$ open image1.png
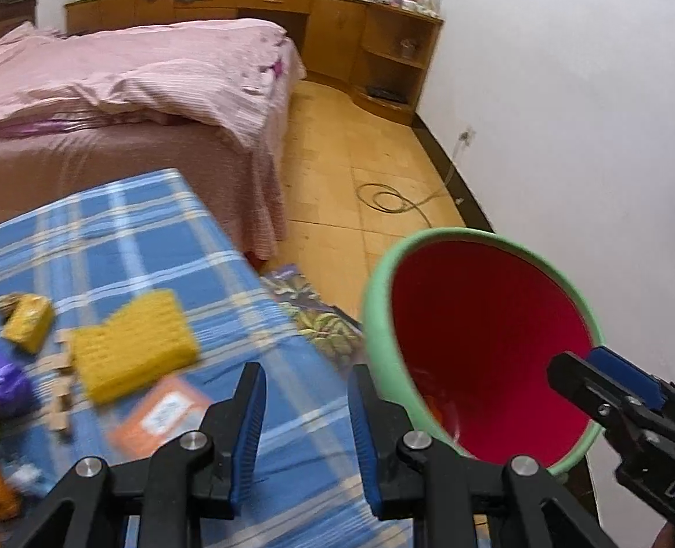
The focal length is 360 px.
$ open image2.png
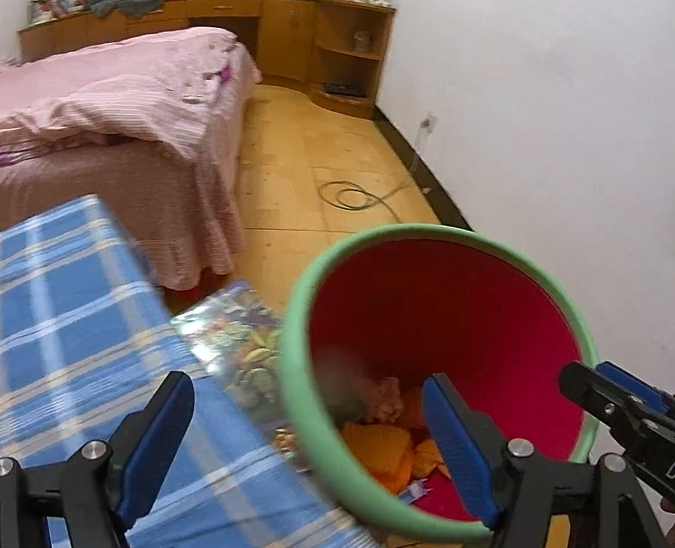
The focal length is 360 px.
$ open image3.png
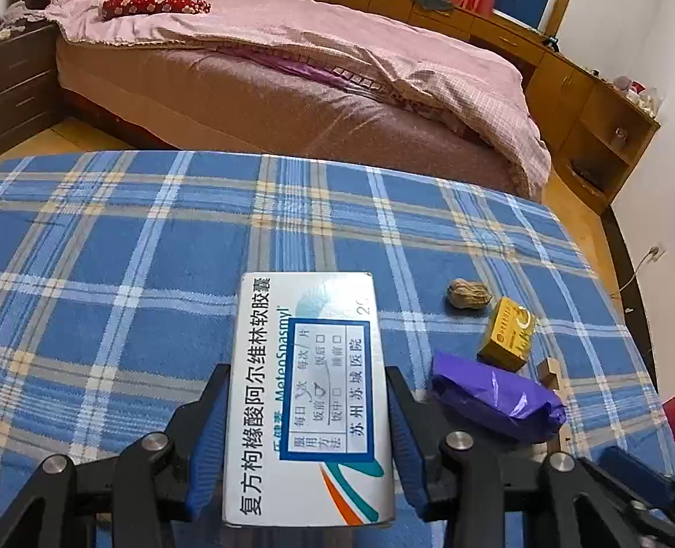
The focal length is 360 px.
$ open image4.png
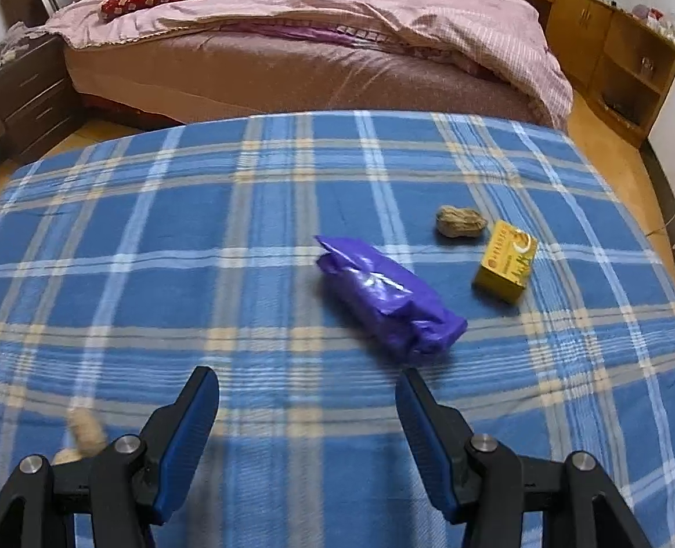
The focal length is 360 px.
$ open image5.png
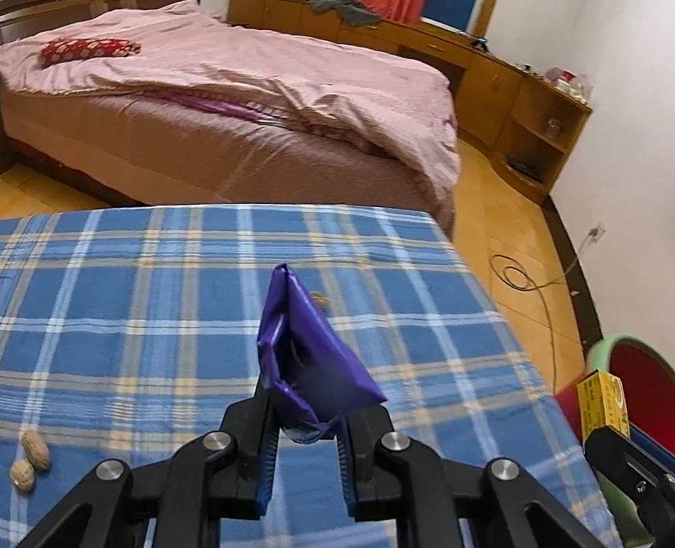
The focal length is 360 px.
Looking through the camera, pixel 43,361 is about 17.5 cm away.
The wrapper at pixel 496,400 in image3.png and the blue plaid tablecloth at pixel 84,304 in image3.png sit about 20.5 cm from each other.
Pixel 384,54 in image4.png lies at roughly 66.0 cm from the camera.
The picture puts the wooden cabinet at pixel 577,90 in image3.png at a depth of 196.5 cm.
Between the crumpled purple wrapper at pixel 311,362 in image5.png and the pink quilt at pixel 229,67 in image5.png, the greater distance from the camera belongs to the pink quilt.
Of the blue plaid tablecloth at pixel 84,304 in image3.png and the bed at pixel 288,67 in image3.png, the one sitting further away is the bed.
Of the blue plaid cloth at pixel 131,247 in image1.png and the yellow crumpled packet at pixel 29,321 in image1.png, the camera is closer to the yellow crumpled packet.
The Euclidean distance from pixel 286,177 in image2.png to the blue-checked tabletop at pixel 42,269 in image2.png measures 134.9 cm.
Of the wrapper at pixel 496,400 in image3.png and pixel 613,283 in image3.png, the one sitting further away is pixel 613,283 in image3.png.
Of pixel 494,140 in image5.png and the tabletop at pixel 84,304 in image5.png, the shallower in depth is the tabletop at pixel 84,304 in image5.png.
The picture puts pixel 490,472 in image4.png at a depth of 6.6 cm.
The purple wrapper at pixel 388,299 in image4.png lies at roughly 14.6 cm from the camera.
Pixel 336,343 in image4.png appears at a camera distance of 15.4 cm.
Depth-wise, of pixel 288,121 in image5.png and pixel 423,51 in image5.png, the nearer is pixel 288,121 in image5.png.
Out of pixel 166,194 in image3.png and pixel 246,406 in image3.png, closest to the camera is pixel 246,406 in image3.png.
